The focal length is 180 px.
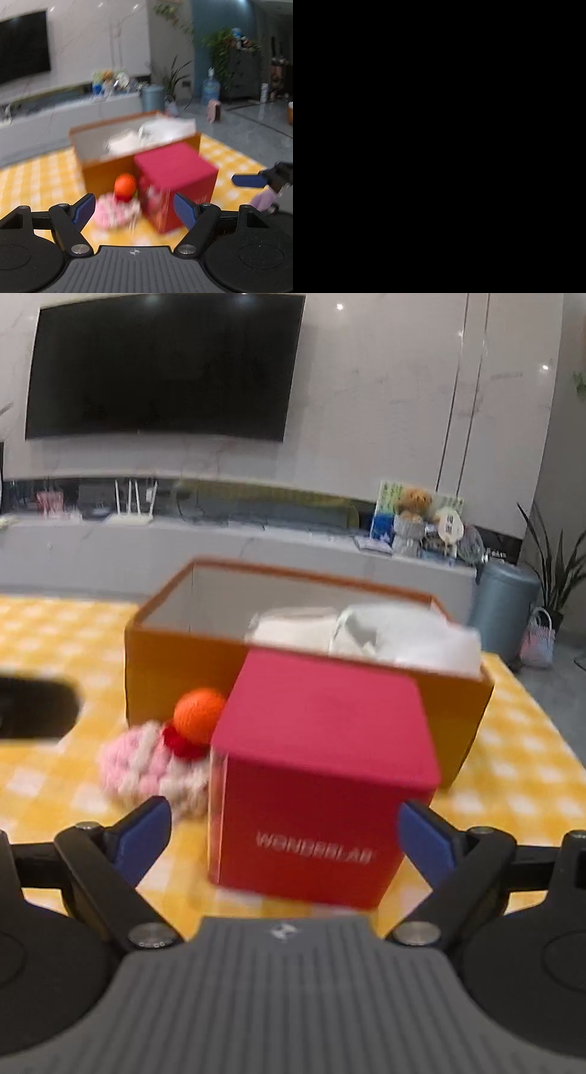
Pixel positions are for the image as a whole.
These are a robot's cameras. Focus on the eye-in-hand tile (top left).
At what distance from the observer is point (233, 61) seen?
2451mm

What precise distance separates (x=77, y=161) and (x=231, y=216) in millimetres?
332

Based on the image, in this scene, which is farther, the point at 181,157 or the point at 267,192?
the point at 181,157

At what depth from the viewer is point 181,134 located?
0.446 meters

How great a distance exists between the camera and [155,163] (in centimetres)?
32.7

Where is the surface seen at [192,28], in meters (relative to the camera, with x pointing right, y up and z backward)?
(0.708, 1.750, -2.202)

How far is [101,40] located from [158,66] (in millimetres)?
839

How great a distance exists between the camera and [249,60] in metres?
2.626

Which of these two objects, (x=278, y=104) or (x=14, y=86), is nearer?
(x=14, y=86)

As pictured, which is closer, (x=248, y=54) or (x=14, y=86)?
(x=14, y=86)

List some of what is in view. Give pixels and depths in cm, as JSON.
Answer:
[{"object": "orange box", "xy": [109, 168], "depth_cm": 35.3}, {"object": "orange ball", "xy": [125, 184], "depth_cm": 33.7}, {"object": "yellow checked table", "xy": [0, 197], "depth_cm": 38.5}, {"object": "pink knitted soft toy", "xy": [116, 212], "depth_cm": 33.6}, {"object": "red cube box", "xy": [172, 176], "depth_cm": 29.4}]

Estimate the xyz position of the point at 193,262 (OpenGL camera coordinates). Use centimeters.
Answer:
(1.8, -4.2, -5.5)

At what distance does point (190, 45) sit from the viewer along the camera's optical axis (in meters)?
2.314

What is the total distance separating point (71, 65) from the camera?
5.572 ft

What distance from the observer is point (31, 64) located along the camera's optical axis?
138.9 centimetres

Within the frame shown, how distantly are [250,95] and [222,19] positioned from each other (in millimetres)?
1531

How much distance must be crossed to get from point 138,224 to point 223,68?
287.6 cm

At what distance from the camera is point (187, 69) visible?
2477 millimetres
